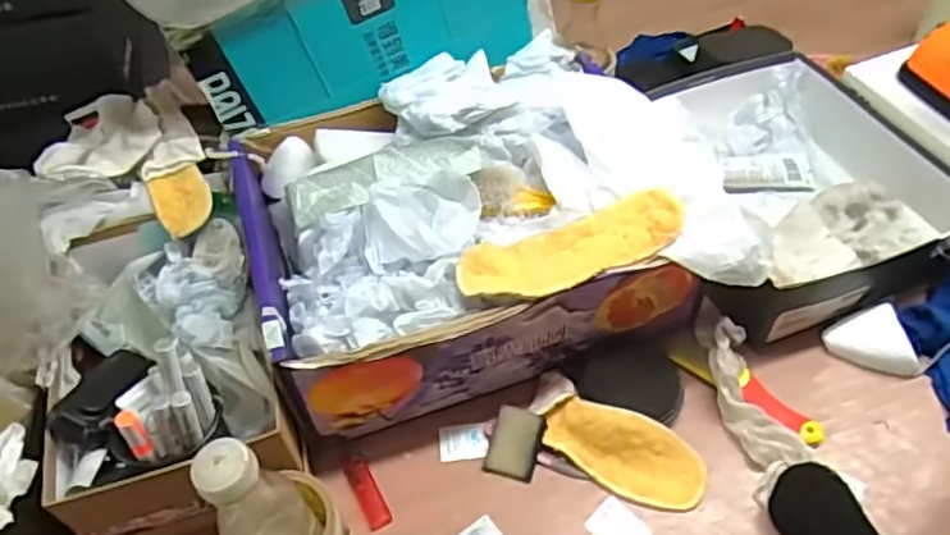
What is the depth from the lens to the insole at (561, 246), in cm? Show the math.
Edges: (458, 289), (685, 214)
Real span across the line of sight ~ 20.4 cm
Span in the image = sqrt((685 - 458)**2 + (289 - 214)**2) = 239 px
Focal length ~ 750 px
Distance from the camera = focal length * real span / span in the image = 750 * 20.4 / 239 = 64.0 cm
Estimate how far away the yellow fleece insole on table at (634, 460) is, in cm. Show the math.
Edges: (545, 414), (704, 494)
Real span across the line of sight ~ 15.8 cm
Span in the image = sqrt((704 - 545)**2 + (494 - 414)**2) = 178 px
Distance from the camera = focal length * real span / span in the image = 750 * 15.8 / 178 = 66.6 cm
